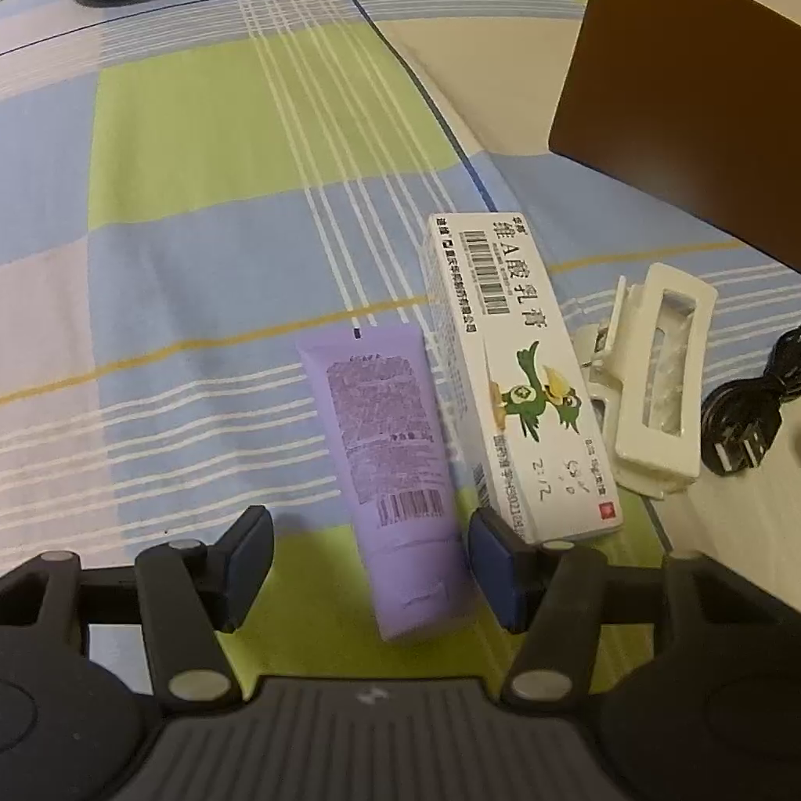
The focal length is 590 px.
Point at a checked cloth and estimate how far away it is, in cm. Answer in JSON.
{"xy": [200, 138], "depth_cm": 26.0}
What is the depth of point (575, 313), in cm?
22.2
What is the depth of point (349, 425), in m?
0.18
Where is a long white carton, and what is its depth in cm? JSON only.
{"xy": [517, 380], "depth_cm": 17.9}
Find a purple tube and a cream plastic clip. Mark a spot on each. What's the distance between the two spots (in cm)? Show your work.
Purple tube: pixel (387, 475), depth ≈ 16.6 cm
Cream plastic clip: pixel (654, 380), depth ≈ 18.3 cm
Difference in the image plane ≈ 9.5 cm
Depth difference = 18.3 − 16.6 = 1.7 cm
Total distance = √(difference in the image plane² + depth difference²) = √(9.5² + 1.7²) = 9.7 cm
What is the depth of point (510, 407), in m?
0.17
